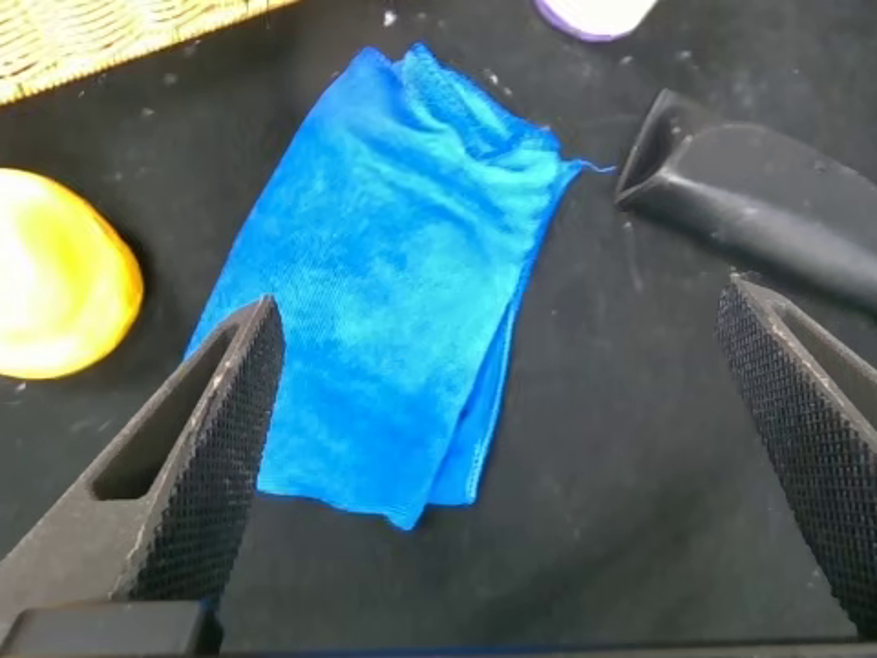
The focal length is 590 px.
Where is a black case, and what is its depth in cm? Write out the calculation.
Pixel: (784, 201)
Edges: (767, 275), (823, 154)
Size in pixels = √((823 - 767)² + (275 - 154)²) = 133 px
True size ≈ 6.6 cm
Distance from the camera = focal length · true size / size in pixels = 590 · 6.6 / 133 = 29.3 cm
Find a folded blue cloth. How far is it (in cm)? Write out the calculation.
Pixel: (391, 275)
Edges: (306, 497), (452, 70)
Size in pixels = √((452 - 306)² + (497 - 70)²) = 451 px
True size ≈ 18.9 cm
Distance from the camera = focal length · true size / size in pixels = 590 · 18.9 / 451 = 24.7 cm
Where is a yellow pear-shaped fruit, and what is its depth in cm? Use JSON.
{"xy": [8, 271], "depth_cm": 16.3}
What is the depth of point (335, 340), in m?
0.226
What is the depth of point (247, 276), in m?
0.226
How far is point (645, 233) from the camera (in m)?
0.296
